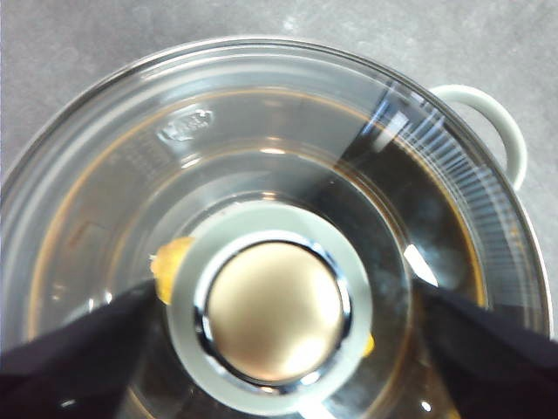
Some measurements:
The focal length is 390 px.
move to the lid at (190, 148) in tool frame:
Left: 4.7 cm / up: 3.1 cm / forward: 8.0 cm.
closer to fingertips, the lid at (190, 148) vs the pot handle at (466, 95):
The lid.
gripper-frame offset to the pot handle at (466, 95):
Right: 9.9 cm / up: 5.4 cm / forward: 11.1 cm.
